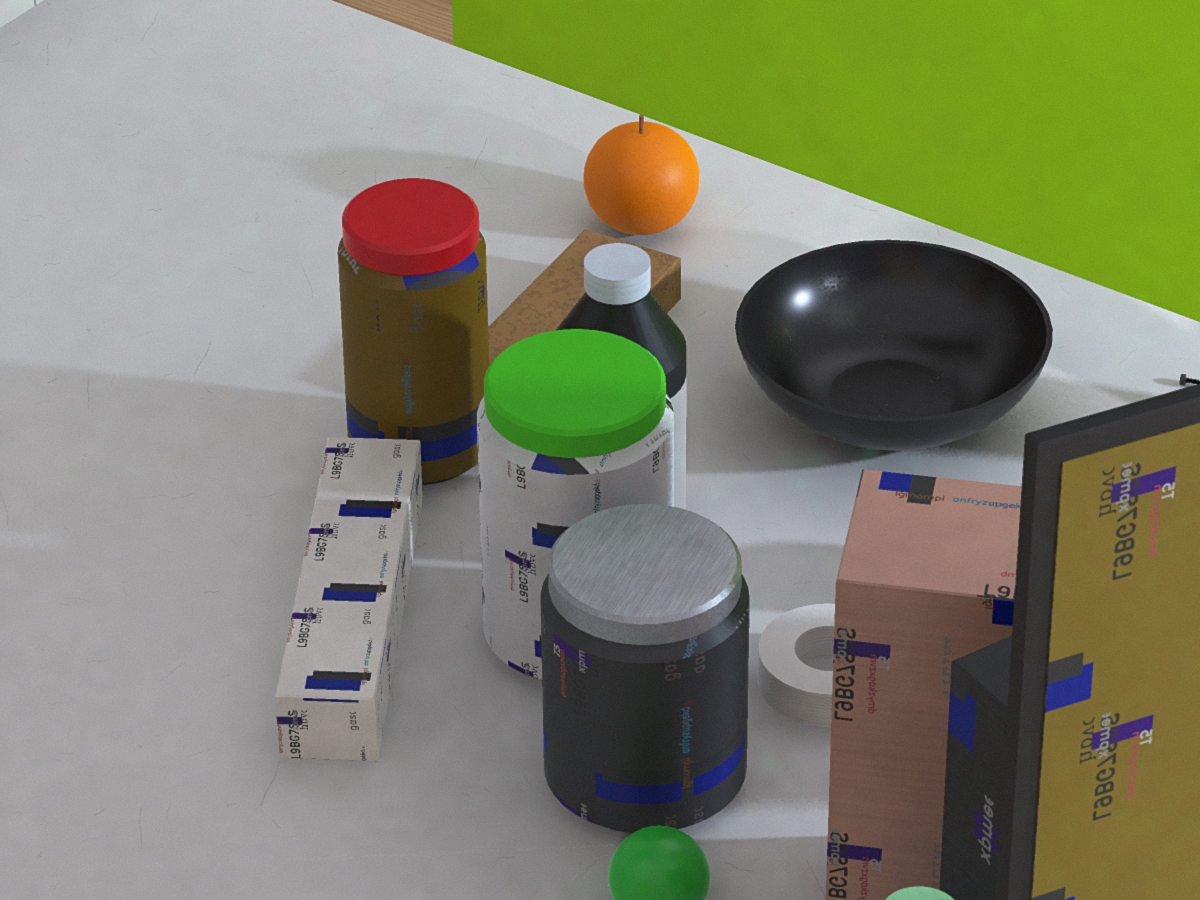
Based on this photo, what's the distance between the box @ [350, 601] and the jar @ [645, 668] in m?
roughly 0.19 m
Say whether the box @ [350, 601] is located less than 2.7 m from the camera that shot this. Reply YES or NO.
YES
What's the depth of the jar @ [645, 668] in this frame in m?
roughly 1.76 m
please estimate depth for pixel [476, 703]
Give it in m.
roughly 1.89 m
